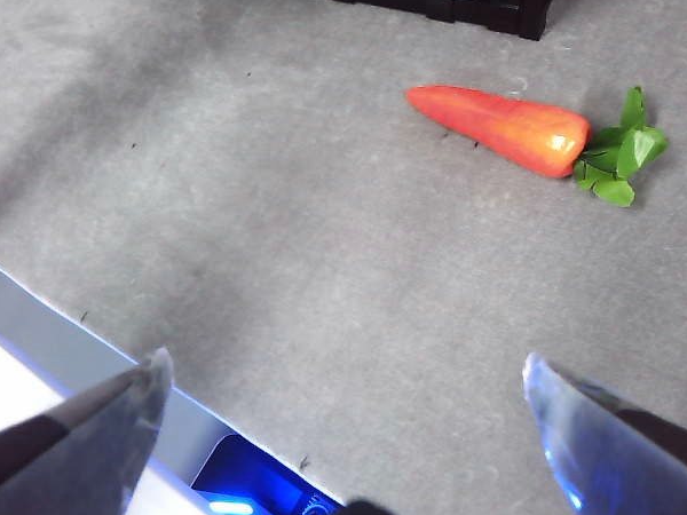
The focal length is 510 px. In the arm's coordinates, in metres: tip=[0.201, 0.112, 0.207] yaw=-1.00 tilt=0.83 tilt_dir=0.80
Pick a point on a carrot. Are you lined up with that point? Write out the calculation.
Carrot: pixel (498, 126)
Spot straight below the gripper: (425, 447)
Gap right in the picture ≈ 0.061 m
Gap up in the picture ≈ 0.197 m
Picture right, in the arm's axes = (cos(yaw), sin(yaw)) = (cos(-1.00), sin(-1.00)) = (0.540, -0.841)
Picture up, in the arm's axes = (-sin(yaw), cos(yaw)) = (0.841, 0.540)
Move = gap right × picture right + gap up × picture up = 0.061 × (0.540, -0.841) + 0.197 × (0.841, 0.540) = (0.199, 0.055) m
Target = tip + move = (0.201, 0.112) + (0.199, 0.055) = (0.400, 0.167) m
Length of the move = √(0.199² + 0.055²) = 0.206 m
Lined up (within 0.02 m)? 0.206 ≥ 0.02, so no
